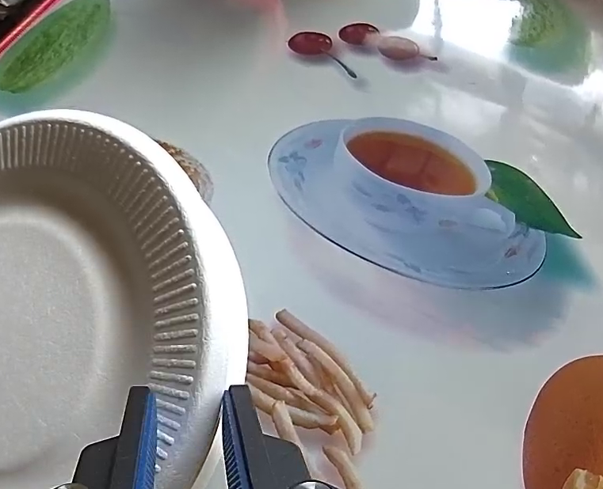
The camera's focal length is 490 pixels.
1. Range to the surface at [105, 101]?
21.8 cm
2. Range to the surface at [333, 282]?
16.3 cm
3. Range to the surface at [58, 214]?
15.7 cm
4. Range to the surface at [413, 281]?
16.2 cm
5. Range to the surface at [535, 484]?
12.6 cm
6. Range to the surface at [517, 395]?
14.1 cm
